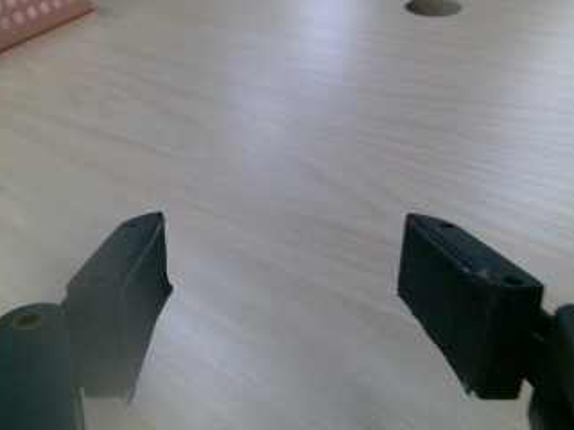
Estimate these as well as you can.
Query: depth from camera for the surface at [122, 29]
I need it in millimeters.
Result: Around 381 millimeters.
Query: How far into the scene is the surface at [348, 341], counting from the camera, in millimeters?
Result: Around 153 millimeters.
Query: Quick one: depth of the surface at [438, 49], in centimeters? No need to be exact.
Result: Around 32 centimeters.
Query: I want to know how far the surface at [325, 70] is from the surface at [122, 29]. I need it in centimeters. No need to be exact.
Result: Around 23 centimeters.
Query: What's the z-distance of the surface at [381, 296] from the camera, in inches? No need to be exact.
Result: Around 7 inches.
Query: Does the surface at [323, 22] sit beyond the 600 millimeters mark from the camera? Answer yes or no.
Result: No.
